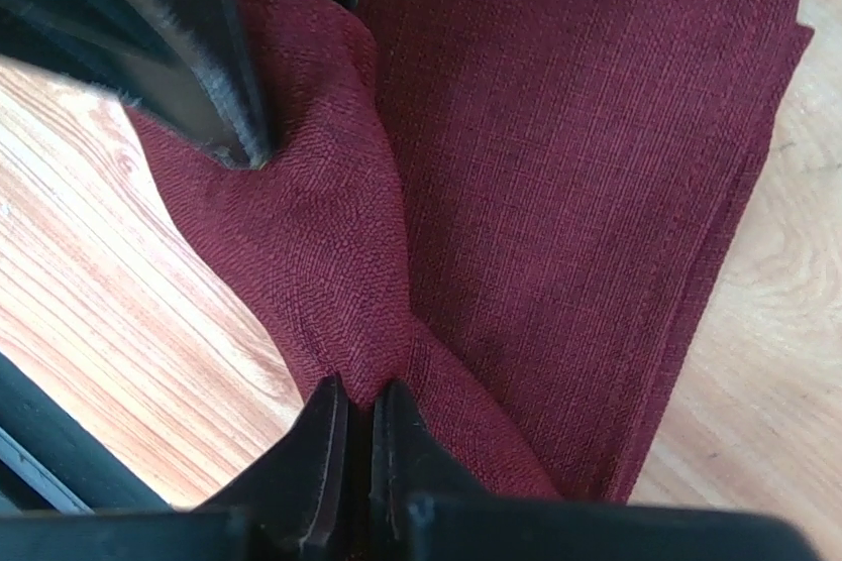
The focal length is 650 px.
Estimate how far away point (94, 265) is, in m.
0.19
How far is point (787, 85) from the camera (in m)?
0.14
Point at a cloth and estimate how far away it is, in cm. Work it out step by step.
Pixel: (467, 246)
Opposite edges: (181, 230), (733, 230)
Apparent span = 733 - 181 = 552 px
Actual span ≈ 13.0 cm
Depth = focal length × actual span / apparent span = 650 × 13.0 / 552 = 15.3 cm
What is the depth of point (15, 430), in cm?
21.8
